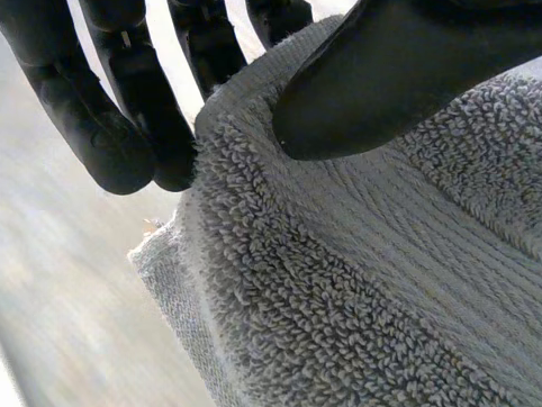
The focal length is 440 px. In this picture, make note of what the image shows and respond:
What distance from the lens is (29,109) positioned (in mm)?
654

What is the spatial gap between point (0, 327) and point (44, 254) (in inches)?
4.16

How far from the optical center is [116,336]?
0.531 metres

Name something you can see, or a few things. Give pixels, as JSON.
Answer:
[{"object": "towel", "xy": [373, 305]}]

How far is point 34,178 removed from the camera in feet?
2.021

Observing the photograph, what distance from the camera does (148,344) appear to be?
523mm

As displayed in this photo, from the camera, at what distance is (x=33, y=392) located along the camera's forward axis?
0.523 m

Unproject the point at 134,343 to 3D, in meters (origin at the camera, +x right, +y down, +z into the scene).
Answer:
(-0.165, 0.169, 0.525)

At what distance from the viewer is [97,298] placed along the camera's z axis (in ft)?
1.803

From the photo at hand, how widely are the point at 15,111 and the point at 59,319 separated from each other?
332 mm

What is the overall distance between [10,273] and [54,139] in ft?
0.653

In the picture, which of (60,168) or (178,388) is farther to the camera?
(60,168)

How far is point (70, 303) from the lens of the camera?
1.814 ft

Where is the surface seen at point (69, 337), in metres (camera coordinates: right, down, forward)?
(-0.252, 0.168, 0.539)

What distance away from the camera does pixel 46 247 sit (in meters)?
0.580

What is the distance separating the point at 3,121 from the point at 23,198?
13.8 centimetres
